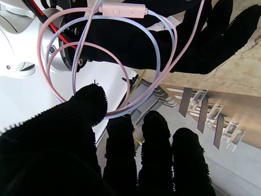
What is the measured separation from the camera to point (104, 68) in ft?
4.702

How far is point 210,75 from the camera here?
0.457 meters

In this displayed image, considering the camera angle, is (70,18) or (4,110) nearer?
(70,18)

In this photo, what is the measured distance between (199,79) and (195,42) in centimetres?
41.9

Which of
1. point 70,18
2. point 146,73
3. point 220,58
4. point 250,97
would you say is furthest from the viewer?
point 146,73

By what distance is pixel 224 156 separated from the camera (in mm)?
444

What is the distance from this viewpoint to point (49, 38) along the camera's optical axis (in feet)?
0.546

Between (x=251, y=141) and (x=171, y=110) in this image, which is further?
(x=171, y=110)

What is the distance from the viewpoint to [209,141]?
501mm

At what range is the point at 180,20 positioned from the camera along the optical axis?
12.38 inches

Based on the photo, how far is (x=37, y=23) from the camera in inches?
6.35

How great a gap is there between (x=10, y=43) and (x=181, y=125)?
2.007 ft

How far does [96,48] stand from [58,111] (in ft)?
0.413

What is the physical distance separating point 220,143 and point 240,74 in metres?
0.221

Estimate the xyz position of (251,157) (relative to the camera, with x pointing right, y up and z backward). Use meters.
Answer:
(0.315, -0.156, -0.395)

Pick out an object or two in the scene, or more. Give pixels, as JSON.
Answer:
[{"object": "pink-and-blue earphone cable", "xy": [124, 10]}]

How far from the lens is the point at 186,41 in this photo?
14.5 cm

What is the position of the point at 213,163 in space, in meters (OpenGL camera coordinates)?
(0.253, -0.198, -0.459)
